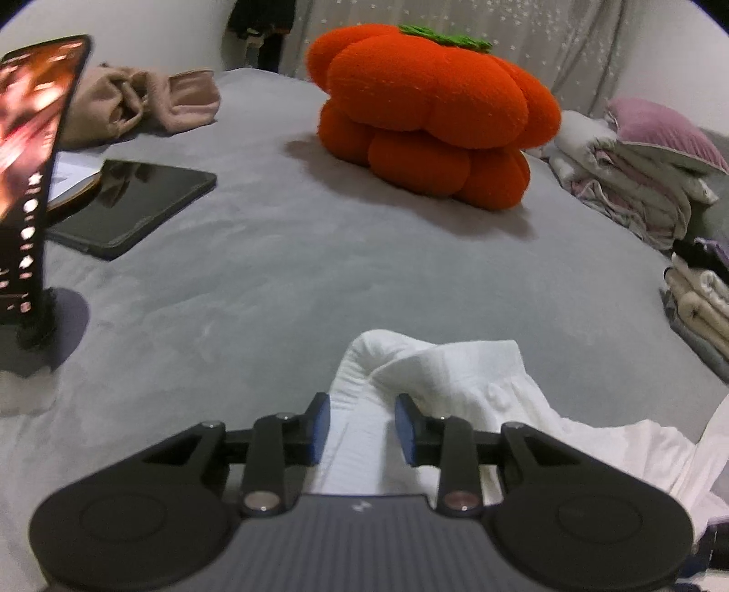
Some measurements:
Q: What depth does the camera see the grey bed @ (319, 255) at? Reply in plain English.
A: In camera coordinates, the grey bed @ (319, 255) has a depth of 26.7 cm.
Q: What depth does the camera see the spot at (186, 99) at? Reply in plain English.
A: In camera coordinates, the spot at (186, 99) has a depth of 46.5 cm.
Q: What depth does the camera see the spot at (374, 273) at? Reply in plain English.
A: In camera coordinates, the spot at (374, 273) has a depth of 26.7 cm.
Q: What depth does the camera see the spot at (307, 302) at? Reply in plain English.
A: In camera coordinates, the spot at (307, 302) has a depth of 22.4 cm.
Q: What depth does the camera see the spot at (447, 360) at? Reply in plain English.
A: In camera coordinates, the spot at (447, 360) has a depth of 15.8 cm.
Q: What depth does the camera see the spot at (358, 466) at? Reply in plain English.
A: In camera coordinates, the spot at (358, 466) has a depth of 14.5 cm.
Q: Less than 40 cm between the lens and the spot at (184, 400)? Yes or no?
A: Yes
